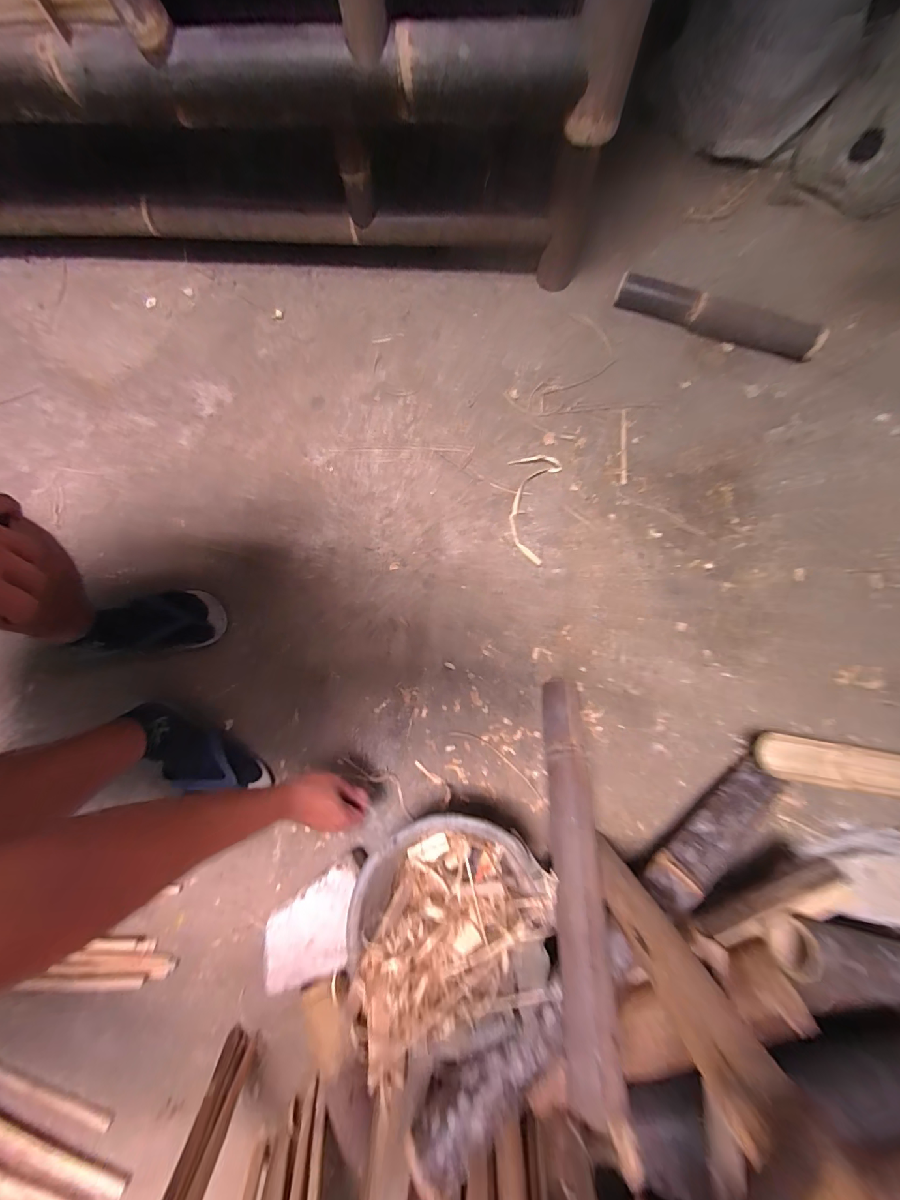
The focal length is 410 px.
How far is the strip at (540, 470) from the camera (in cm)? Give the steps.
Opposite edges: (549, 455), (528, 561)
Physical span: about 21.7 cm
Span in the image = sqrt((549 - 528)^2 + (561 - 455)^2) = 108 px
Distance from the camera = focal length * physical span / span in the image = 410 * 21.7 / 108 = 82.4 cm
